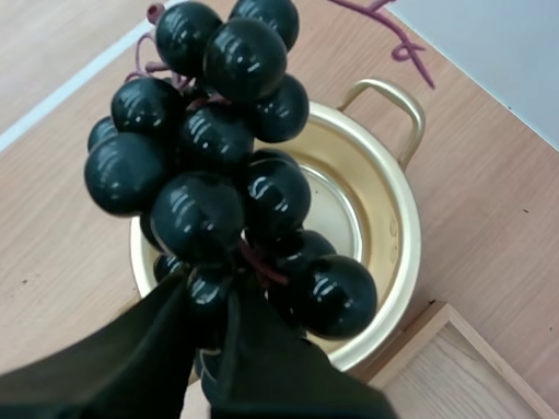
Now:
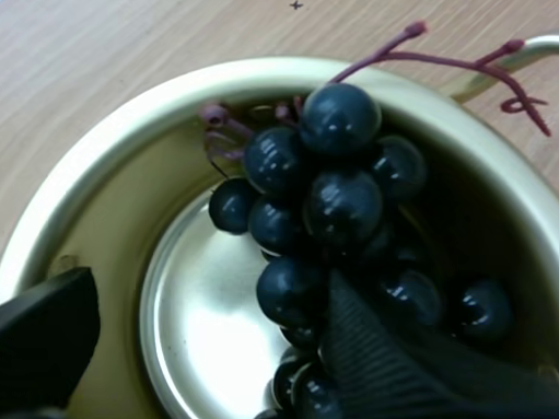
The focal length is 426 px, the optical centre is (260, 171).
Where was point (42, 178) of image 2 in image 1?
hidden
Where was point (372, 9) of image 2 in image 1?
[304, 73]
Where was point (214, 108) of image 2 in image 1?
moved
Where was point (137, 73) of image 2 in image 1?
hidden
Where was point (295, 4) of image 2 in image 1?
hidden
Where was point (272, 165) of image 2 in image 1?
moved
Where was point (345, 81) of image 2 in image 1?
moved
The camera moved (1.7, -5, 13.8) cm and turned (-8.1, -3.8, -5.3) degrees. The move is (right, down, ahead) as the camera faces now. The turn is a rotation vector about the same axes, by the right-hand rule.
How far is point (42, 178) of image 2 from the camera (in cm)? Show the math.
In image 1: hidden, so can't triangulate
Depth by eye ~ 19.8 cm
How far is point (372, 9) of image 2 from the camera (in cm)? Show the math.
In image 1: (304, 73)
Lens distortion: small
Corrected for the turn = (304, 73) rotated by (8.1, 3.8, 5.3) degrees = (348, 12)
Parallax in x = 348 - 372 = -24 px
Pixels from centre = 348 - 260 = 88 px
Depth = (focal length * move right - pixels from centre * move ahead) / parallax = (426 * 1.7 - 88 * 13.8) / (-24) = (724.2 - 1214.4) / (-24) = -490.2 / (-24) = 20.4 cm
